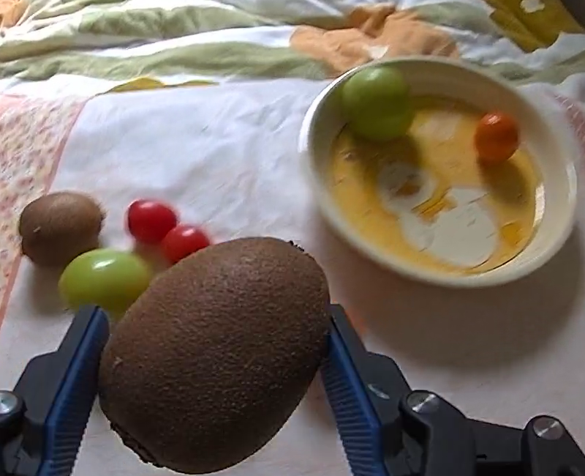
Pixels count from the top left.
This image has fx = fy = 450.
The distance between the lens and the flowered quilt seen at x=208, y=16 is 0.738 m.
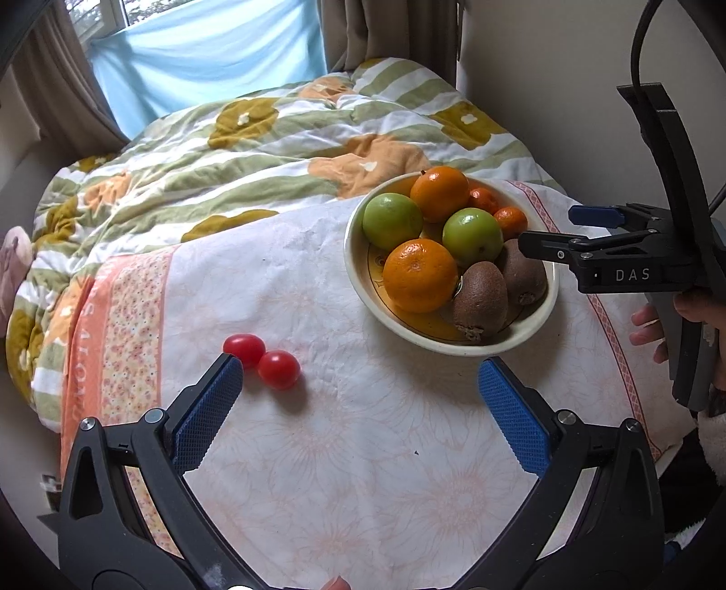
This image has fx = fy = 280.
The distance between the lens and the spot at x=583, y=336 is 0.208 m.
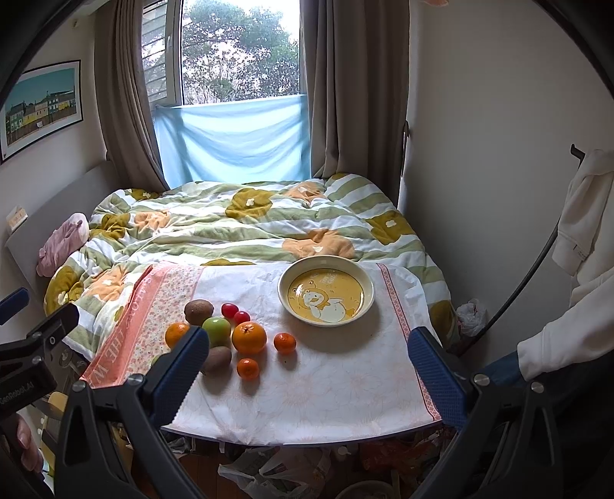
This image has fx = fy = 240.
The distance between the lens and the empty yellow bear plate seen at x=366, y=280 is 0.501 m.
